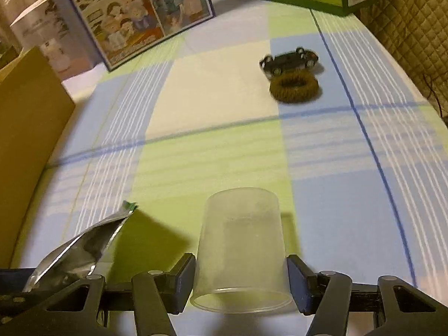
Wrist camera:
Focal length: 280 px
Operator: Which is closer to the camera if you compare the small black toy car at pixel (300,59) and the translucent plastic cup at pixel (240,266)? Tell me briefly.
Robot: Closer: the translucent plastic cup
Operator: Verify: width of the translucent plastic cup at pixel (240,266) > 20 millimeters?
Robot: yes
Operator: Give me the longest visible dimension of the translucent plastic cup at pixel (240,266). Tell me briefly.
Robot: 69 millimeters or so.
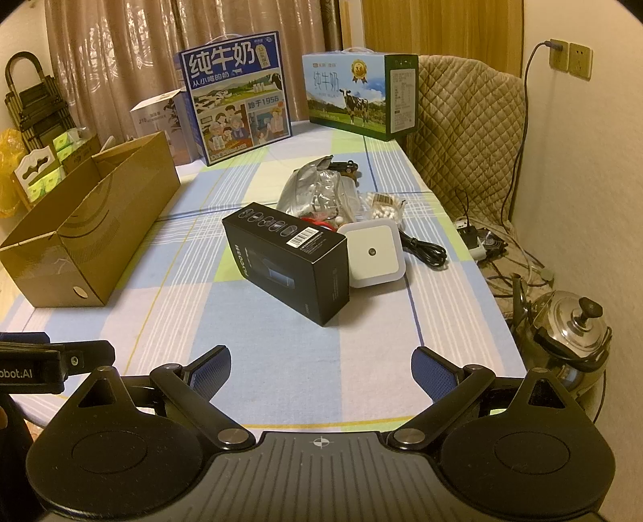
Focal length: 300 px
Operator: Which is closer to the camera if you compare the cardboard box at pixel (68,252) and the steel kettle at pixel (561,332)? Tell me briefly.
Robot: Closer: the cardboard box
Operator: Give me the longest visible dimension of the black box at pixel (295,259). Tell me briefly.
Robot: 145 millimeters or so.
